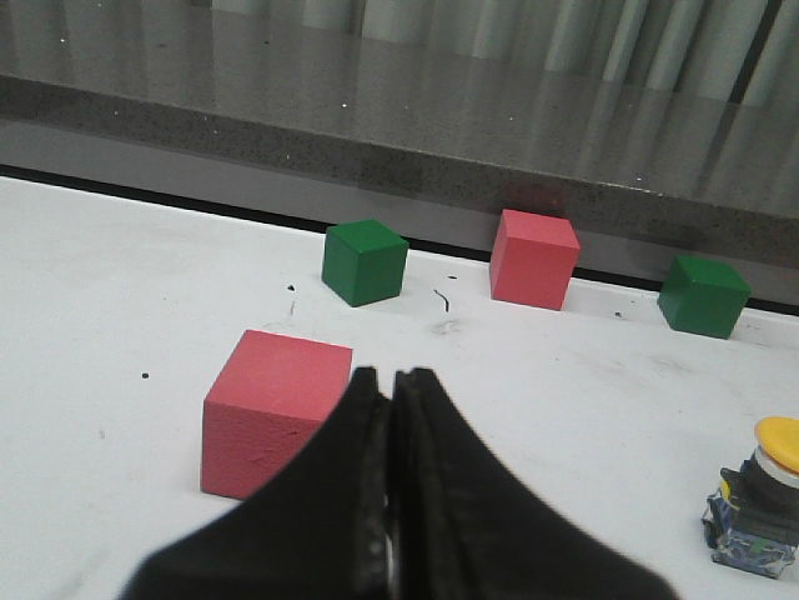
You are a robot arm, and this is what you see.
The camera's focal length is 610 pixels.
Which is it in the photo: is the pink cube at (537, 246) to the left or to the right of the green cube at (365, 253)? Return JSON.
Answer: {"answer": "right"}
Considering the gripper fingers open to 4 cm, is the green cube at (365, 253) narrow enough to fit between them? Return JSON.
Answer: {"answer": false}
